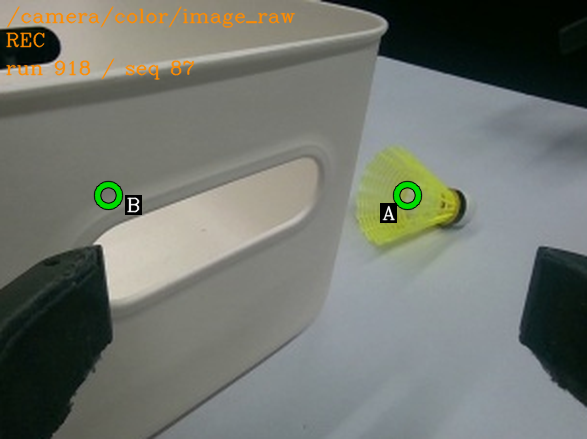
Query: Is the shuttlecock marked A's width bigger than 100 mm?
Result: No.
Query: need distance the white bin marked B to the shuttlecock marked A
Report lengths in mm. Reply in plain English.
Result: It's about 230 mm.
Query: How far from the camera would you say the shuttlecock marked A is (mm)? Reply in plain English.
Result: Approximately 292 mm.
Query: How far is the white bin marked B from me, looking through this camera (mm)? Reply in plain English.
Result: About 104 mm from the camera.
